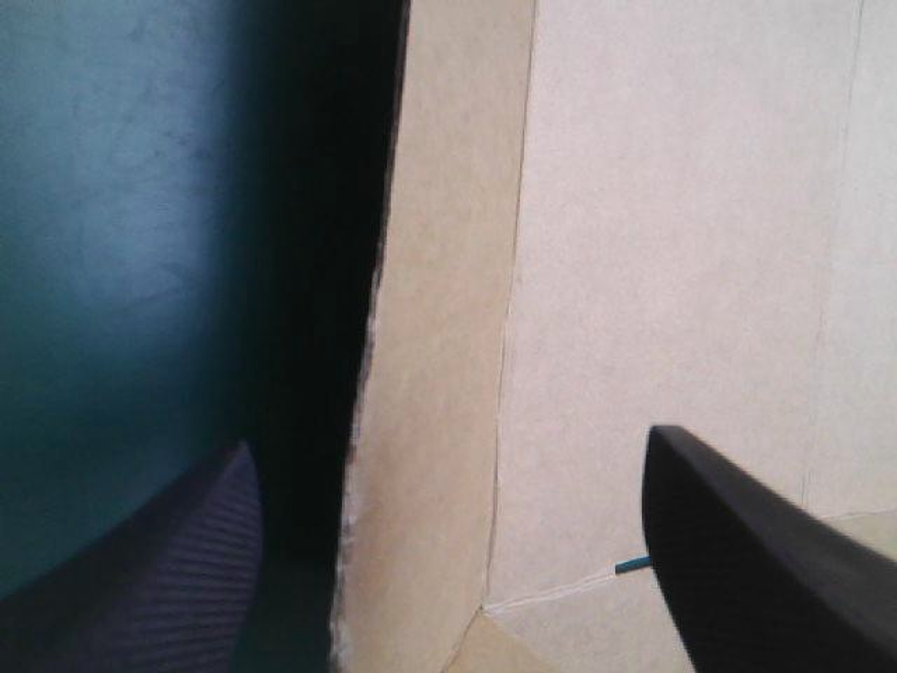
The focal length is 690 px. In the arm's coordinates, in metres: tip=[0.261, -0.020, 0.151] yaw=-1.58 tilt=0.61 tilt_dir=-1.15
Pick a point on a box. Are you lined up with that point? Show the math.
Box: pixel (673, 253)
Spot straight below the gripper: (282, 388)
Gap right in the picture: about 0.161 m
Gap up in the picture: about 0.028 m
Picture right, in the arm's axes = (cos(yaw), sin(yaw)) = (cos(-1.58), sin(-1.58)) = (-0.009, -1.000)
Picture up, in the arm's axes = (-sin(yaw), cos(yaw)) = (1.000, -0.009)
Move = gap right * picture right + gap up * picture up = 0.161 * (-0.009, -1.000) + 0.028 * (1.000, -0.009) = (0.027, -0.161) m
Target = tip + move = (0.261, -0.020) + (0.027, -0.161) = (0.288, -0.181) m
Length of the move = sqrt(0.027^2 + (-0.161)^2) = 0.163 m
Lined up (within 0.02 m)? 0.163 >= 0.02, so no
